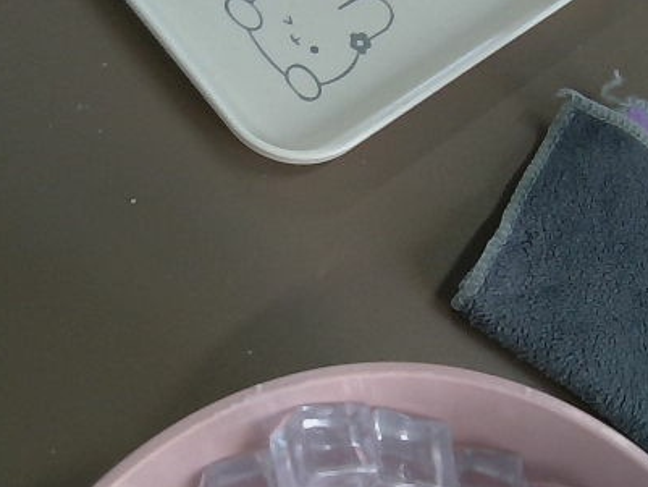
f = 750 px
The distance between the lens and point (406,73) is 33 cm.
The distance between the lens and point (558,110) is 34 cm.
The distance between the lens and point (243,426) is 19 cm.
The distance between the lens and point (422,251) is 30 cm.
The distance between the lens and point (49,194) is 29 cm.
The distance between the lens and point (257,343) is 28 cm.
